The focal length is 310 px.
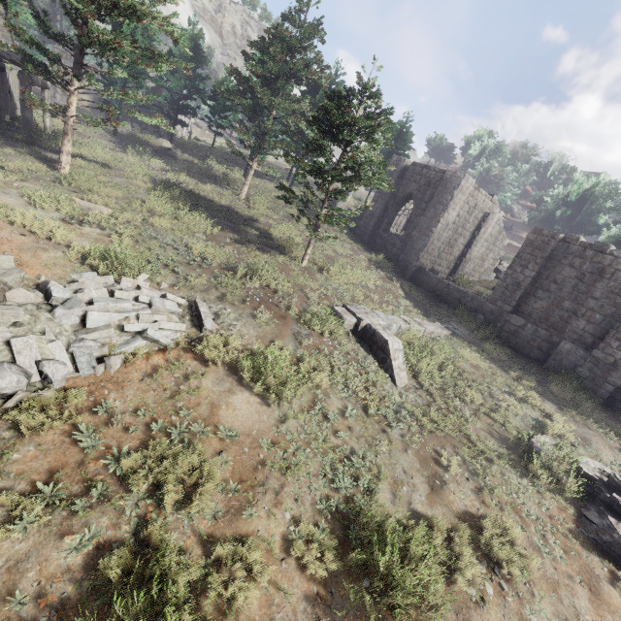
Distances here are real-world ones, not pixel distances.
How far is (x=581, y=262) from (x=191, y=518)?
58.8 ft

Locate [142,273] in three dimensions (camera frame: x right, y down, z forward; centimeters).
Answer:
(-477, -106, 880)

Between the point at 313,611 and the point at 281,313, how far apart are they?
6.93m

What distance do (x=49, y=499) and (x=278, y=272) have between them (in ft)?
30.6

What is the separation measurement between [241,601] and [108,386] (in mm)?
4075

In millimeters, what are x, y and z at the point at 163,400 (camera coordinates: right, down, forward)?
(-2811, 1716, 5938)

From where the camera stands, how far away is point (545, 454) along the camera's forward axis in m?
8.41

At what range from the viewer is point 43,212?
9.55 meters

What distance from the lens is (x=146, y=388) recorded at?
5988 mm

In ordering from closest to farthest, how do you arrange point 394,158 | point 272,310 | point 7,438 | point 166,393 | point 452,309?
point 7,438 < point 166,393 < point 272,310 < point 452,309 < point 394,158

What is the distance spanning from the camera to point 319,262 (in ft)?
50.3

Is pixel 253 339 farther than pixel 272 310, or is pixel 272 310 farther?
pixel 272 310

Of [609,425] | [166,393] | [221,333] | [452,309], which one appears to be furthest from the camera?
[452,309]

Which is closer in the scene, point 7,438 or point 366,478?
point 7,438

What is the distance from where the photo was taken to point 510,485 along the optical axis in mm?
7629

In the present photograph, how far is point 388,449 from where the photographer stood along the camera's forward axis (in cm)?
740

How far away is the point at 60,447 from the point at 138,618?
8.45ft

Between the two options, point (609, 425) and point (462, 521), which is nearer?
point (462, 521)

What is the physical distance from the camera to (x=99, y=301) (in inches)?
268

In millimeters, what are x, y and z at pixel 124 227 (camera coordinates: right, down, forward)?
(-6485, -2895, 10836)

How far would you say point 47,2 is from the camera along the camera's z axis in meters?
50.2

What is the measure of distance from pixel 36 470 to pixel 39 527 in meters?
0.81

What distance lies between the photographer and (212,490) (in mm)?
4789
